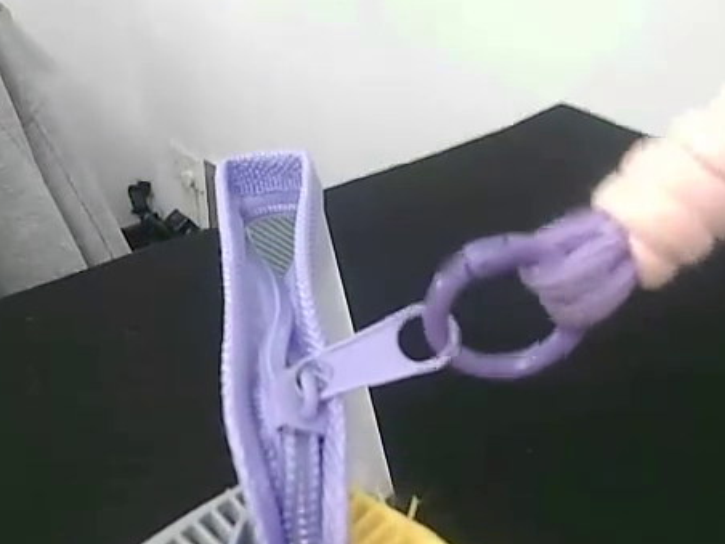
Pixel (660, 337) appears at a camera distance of 0.45 meters.
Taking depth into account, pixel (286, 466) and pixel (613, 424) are 0.29 meters apart.
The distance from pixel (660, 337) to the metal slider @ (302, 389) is 0.35 meters.
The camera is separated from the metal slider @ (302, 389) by 0.15 meters.
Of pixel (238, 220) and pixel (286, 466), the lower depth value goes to pixel (286, 466).
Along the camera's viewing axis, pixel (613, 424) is 0.39 meters out.
